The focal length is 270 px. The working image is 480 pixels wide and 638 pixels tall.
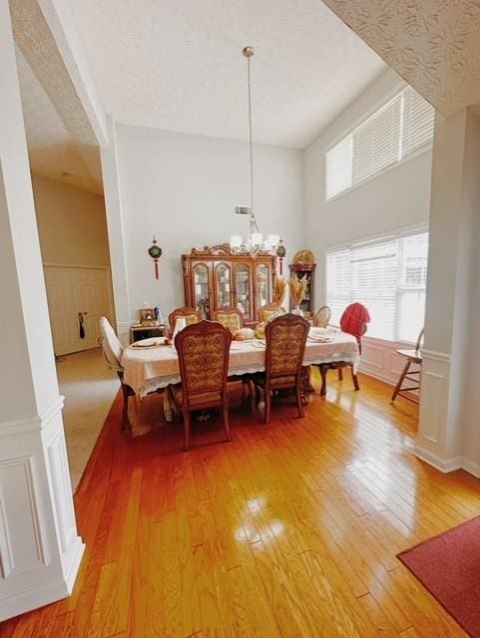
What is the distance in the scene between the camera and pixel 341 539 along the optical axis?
58.1 inches

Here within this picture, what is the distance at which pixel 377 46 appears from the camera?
1457 millimetres

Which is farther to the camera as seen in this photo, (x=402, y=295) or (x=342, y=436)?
(x=402, y=295)

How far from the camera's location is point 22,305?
107 cm

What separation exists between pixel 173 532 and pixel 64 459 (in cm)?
74

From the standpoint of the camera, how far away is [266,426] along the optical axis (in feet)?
8.86

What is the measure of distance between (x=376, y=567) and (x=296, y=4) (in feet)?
13.9

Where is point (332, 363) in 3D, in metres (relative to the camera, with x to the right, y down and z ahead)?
(1.08, 0.51, 3.13)

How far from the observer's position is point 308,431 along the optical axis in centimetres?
258

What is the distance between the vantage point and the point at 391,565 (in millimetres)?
1337

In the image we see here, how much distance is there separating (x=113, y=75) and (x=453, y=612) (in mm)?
5309

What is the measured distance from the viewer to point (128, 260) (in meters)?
4.54

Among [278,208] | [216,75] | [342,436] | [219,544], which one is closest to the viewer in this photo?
[219,544]

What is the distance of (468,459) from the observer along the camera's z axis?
2.00 metres

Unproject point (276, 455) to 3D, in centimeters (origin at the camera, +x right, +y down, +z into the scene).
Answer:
(31, 113, 224)

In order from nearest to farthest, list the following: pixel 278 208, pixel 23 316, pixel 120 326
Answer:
pixel 23 316
pixel 120 326
pixel 278 208

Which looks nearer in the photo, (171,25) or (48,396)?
(48,396)

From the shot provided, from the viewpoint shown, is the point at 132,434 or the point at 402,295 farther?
the point at 402,295

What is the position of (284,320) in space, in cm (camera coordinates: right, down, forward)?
(42, 1, 253)

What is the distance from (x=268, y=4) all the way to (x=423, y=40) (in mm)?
1930

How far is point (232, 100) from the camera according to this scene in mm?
3824

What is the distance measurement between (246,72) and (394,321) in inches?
144

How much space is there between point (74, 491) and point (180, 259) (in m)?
3.67
